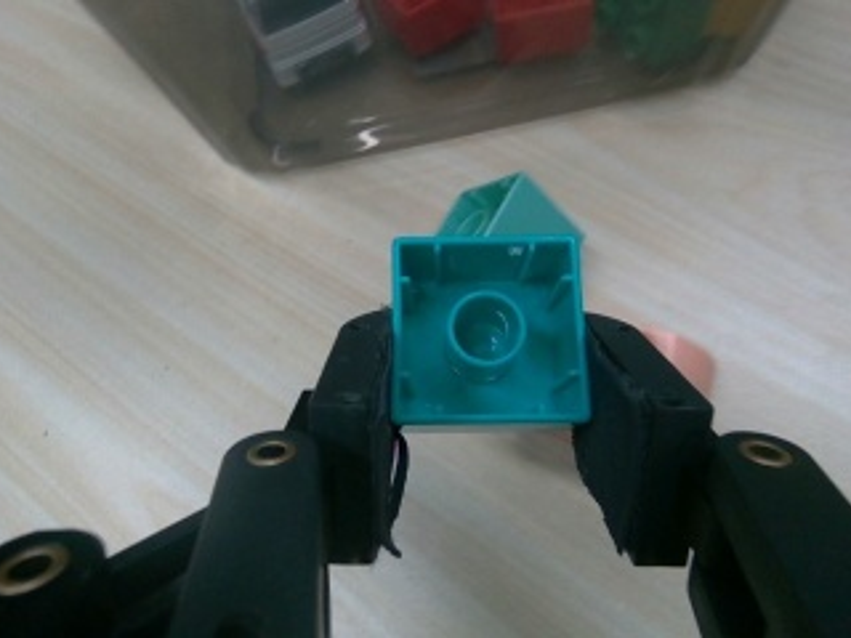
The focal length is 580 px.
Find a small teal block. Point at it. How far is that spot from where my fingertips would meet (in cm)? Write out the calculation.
Where the fingertips would meet: pixel (480, 363), depth: about 11.2 cm
Small teal block: pixel (487, 312), depth: about 9.5 cm
Ahead = object depth - fingertip depth = 9.5 - 11.2 = -1.7 cm
Right of the fingertips: about 0.0 cm
Down from the fingertips: about -1.0 cm
Straight-line distance = sqrt(ahead^2 + right^2 + down^2) = sqrt((-1.7)^2 + 0.0^2 + (-1.0)^2) = 2.0 cm
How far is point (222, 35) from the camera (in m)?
0.143
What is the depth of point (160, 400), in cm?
18.0
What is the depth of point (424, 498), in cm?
16.0
